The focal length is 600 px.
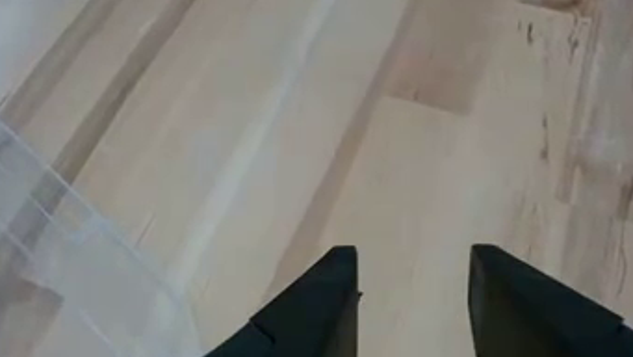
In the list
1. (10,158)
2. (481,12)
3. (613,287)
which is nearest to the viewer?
(613,287)

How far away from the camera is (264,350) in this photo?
68 mm

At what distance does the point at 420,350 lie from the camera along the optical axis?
0.747 ft

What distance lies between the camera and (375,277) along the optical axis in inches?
9.61

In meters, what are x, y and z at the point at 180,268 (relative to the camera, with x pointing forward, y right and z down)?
(0.253, -0.056, 0.037)

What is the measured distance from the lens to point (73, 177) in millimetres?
281

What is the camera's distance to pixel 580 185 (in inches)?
10.18

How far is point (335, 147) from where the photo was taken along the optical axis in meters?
0.280

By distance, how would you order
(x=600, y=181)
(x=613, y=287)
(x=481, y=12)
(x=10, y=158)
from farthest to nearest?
(x=481, y=12) > (x=10, y=158) > (x=600, y=181) > (x=613, y=287)

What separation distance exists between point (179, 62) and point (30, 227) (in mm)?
109

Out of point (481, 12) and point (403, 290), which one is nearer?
point (403, 290)

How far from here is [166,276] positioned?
0.252m

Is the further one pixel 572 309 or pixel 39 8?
pixel 39 8

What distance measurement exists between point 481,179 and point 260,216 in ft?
0.324

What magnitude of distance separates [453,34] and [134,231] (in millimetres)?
186

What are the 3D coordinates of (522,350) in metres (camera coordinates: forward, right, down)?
(0.076, 0.026, 0.022)

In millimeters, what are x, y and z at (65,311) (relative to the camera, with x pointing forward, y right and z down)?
(246, -101, 54)

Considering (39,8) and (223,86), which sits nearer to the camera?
(223,86)

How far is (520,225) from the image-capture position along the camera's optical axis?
251 mm

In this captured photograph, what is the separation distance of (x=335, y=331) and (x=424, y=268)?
0.174m

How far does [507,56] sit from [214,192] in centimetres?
16.1

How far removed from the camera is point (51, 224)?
26.9cm
